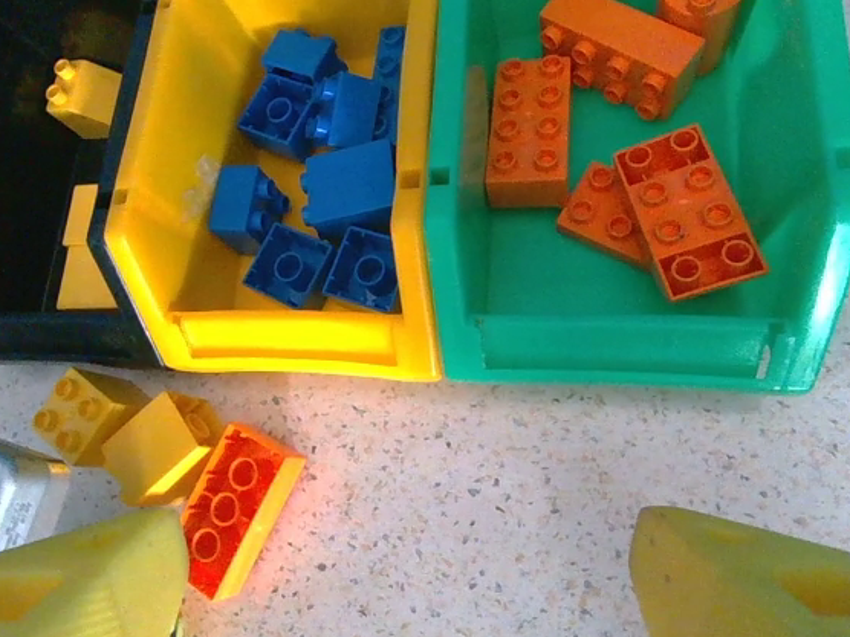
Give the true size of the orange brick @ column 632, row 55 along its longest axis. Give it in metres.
0.066
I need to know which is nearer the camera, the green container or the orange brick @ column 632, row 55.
green container
